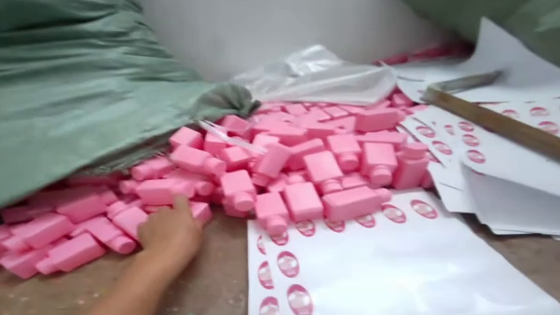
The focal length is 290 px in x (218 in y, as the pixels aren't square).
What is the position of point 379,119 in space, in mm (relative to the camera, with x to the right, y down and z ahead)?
(172, -82, 594)

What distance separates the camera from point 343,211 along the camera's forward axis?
0.38 m

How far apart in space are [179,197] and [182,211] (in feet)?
0.12

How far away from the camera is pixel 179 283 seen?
308 mm

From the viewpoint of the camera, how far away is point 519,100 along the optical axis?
26.82 inches

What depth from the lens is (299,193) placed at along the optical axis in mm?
414

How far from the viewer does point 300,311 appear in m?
0.26

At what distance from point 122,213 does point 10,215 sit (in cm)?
20.3

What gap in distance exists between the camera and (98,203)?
0.42 meters

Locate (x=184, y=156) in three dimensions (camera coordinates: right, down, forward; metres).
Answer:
(-0.141, -0.003, 0.427)

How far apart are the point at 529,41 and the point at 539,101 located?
170 mm

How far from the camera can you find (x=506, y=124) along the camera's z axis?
0.56 m

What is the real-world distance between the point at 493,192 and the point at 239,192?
325mm

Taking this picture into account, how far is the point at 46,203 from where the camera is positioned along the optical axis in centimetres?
41.4

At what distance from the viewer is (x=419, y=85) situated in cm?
80.1

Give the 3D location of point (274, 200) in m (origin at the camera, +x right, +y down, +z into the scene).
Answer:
(-0.008, 0.081, 0.413)
